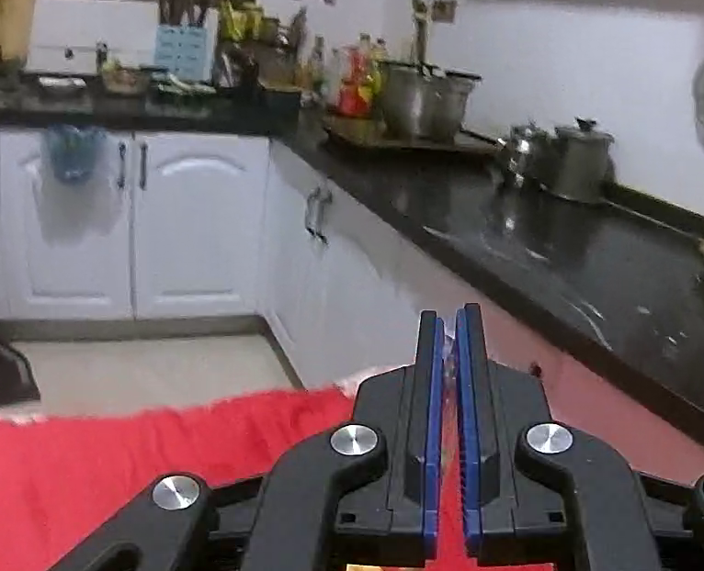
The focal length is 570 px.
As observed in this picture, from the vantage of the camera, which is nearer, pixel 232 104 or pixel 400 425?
pixel 400 425

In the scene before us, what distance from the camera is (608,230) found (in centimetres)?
95.5

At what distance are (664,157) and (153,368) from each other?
1.486 m

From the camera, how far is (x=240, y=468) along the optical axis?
54.8 centimetres

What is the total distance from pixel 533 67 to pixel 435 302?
0.859 m

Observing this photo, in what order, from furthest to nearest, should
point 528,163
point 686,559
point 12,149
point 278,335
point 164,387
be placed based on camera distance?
point 278,335, point 164,387, point 12,149, point 528,163, point 686,559

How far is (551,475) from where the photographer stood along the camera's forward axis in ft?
0.241

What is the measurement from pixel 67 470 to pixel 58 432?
63 millimetres

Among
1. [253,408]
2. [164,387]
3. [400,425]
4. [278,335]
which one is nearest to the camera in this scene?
[400,425]

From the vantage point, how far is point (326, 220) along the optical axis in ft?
4.215

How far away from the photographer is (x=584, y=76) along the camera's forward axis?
47.88 inches

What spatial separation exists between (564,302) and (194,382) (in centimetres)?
123.8

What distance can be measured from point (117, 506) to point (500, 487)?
49.7 centimetres

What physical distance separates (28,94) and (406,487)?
1844mm

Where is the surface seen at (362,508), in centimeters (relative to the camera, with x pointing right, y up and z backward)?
(0.1, -3.1, -7.5)

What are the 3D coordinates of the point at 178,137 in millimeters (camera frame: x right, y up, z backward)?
(-500, 401, -1517)

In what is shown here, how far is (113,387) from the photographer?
1518 millimetres

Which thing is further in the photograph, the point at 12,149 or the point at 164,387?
the point at 164,387

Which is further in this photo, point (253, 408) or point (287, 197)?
point (287, 197)

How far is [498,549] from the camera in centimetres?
6.8

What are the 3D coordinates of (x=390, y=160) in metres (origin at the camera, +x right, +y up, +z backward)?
(0.086, 0.289, -1.286)

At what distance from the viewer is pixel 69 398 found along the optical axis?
1427 mm

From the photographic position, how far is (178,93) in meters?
1.786
